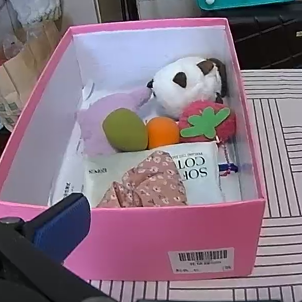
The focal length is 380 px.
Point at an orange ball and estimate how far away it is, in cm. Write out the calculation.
Position in the image: (162, 132)
Opposite edges: (147, 133), (179, 131)
Apparent size = √((179 − 147)² + (133 − 131)²) = 32 px
Physical size ≈ 3.2 cm
Distance = focal length × physical size ÷ apparent size = 380 × 3.2 ÷ 32 = 38.0 cm
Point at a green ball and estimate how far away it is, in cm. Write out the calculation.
Position in the image: (124, 130)
Opposite edges: (115, 110), (136, 152)
Apparent size = √((136 − 115)² + (152 − 110)²) = 47 px
Physical size ≈ 4.6 cm
Distance = focal length × physical size ÷ apparent size = 380 × 4.6 ÷ 47 = 37.2 cm
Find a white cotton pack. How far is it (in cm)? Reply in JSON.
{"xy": [200, 174], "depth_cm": 35.1}
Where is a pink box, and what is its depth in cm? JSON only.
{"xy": [134, 243], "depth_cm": 26.0}
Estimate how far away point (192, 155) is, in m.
0.364
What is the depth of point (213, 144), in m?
0.378
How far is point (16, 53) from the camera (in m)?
1.112
